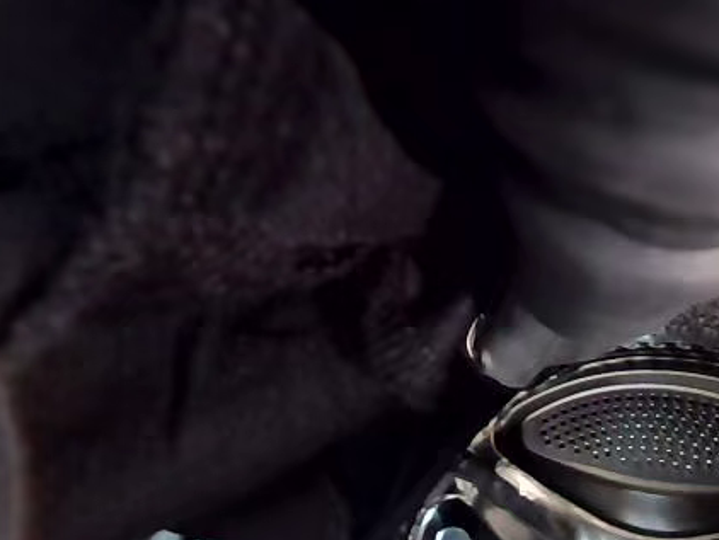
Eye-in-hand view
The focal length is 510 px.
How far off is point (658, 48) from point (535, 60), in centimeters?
approximately 1.1 centimeters
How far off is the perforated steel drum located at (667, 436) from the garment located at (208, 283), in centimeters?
approximately 56.9 centimeters
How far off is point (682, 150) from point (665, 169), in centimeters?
approximately 0.2 centimeters
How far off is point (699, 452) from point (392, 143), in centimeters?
approximately 56.5 centimeters
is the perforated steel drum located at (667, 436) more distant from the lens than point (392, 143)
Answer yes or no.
yes
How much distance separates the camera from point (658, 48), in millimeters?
approximately 43 millimeters
